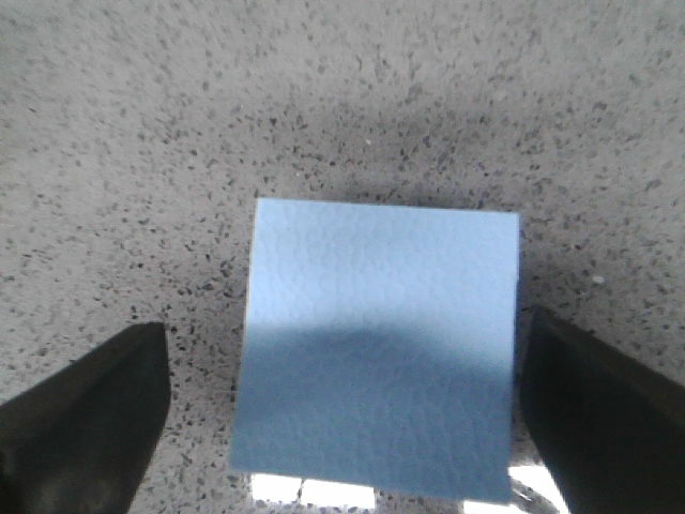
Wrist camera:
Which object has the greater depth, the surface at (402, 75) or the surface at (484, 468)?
I think the surface at (402, 75).
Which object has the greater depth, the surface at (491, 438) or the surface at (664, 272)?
I think the surface at (664, 272).
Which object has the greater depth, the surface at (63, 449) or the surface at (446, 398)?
I think the surface at (446, 398).
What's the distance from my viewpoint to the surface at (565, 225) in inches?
About 6.8 inches.
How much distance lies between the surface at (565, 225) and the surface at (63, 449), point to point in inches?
They're about 6.1 inches apart.
